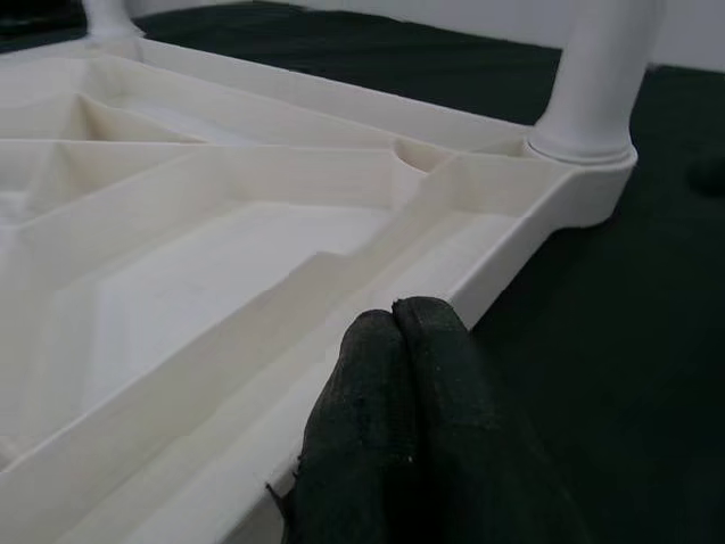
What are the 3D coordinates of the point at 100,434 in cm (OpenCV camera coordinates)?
(-6.9, 4.2, 12.2)

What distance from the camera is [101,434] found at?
4.79 inches

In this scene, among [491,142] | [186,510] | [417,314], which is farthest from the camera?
[491,142]

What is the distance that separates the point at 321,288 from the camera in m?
0.165

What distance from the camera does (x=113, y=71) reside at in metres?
0.385

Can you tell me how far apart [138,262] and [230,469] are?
4.88 inches

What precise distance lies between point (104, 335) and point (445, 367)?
0.162m

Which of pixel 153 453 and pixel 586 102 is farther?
pixel 586 102

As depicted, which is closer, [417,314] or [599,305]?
[417,314]

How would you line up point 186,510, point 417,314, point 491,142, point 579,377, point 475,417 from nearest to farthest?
point 475,417, point 417,314, point 186,510, point 579,377, point 491,142

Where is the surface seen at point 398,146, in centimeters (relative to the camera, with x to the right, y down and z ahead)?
(1.9, -6.7, 24.7)

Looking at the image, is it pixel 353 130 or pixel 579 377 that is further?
pixel 353 130

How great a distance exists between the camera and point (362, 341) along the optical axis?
0.078 metres

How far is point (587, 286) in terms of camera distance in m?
0.202

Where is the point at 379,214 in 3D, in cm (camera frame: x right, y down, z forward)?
(0.9, -3.0, 24.0)

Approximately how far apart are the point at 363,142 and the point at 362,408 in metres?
0.220

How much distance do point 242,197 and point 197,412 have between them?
0.136 m

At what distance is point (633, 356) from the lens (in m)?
0.173

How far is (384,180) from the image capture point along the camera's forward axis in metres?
0.236

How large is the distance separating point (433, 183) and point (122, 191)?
14.4cm

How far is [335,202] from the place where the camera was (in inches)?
9.56

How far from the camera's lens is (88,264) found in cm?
20.5

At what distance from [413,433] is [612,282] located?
0.177m
